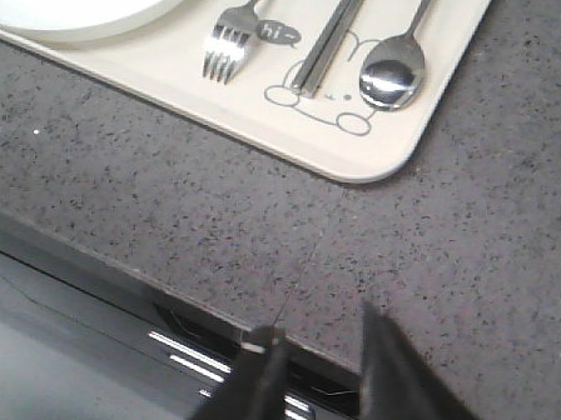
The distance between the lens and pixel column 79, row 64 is 380 millimetres.
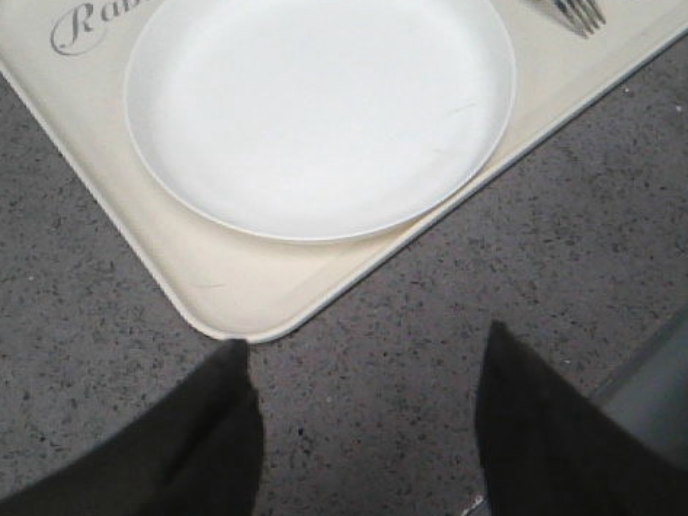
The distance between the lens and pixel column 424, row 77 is 352 millimetres.
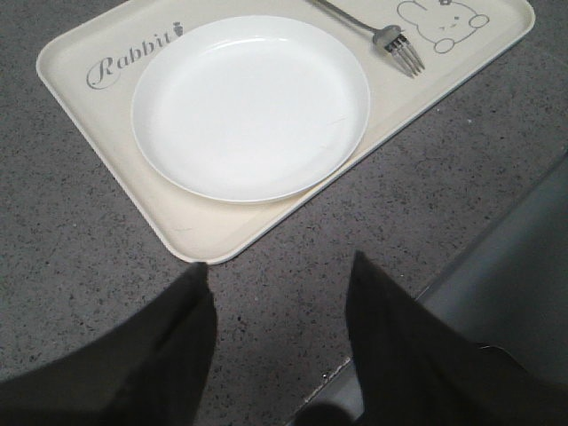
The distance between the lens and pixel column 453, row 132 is 340 millimetres.
